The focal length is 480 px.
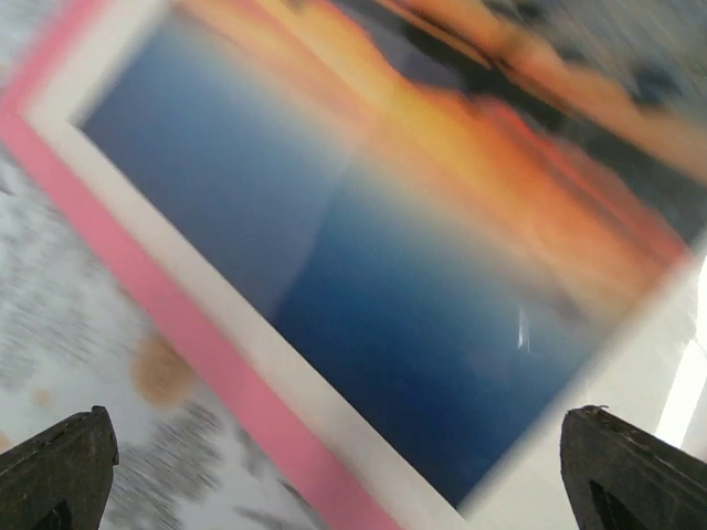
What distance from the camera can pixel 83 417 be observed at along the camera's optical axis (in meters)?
0.084

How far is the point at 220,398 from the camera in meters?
0.241

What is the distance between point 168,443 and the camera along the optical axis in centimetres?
24.5

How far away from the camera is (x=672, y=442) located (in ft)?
0.616

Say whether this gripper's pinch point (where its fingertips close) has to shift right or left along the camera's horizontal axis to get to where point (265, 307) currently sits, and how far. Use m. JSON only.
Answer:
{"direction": "left", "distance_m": 0.041}

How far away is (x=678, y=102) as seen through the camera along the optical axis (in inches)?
8.24

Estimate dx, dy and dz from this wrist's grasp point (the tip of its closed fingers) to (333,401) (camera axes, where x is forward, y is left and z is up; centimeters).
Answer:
(13.1, 0.6, -3.0)

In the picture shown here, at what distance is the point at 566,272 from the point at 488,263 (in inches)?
1.25

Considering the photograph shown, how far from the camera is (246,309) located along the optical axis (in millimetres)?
245

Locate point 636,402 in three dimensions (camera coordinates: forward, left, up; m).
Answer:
(0.194, -0.111, -0.054)

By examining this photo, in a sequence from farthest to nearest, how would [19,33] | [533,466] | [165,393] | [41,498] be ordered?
[19,33]
[165,393]
[533,466]
[41,498]

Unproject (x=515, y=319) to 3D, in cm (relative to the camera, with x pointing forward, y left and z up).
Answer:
(21.1, -7.0, -2.4)

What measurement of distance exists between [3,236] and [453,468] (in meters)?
0.312

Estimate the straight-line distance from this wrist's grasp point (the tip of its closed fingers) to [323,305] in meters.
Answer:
0.140

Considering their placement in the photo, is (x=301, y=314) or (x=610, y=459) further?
(x=301, y=314)

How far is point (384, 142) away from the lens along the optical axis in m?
0.241

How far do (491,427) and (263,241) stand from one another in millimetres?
140

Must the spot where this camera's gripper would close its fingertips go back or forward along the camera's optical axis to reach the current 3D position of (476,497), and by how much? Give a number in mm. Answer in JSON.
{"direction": "forward", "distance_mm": 107}

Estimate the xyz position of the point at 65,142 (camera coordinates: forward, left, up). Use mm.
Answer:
(302, 190, 80)

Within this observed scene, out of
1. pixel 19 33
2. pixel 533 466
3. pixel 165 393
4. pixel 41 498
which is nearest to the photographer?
pixel 41 498

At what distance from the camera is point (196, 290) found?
25.6 cm

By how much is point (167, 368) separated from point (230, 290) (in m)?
0.056

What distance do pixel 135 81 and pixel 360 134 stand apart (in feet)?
0.515

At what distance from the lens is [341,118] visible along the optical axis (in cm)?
25.1

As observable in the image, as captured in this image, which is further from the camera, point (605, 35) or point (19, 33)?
point (19, 33)

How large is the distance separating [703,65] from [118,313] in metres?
0.311
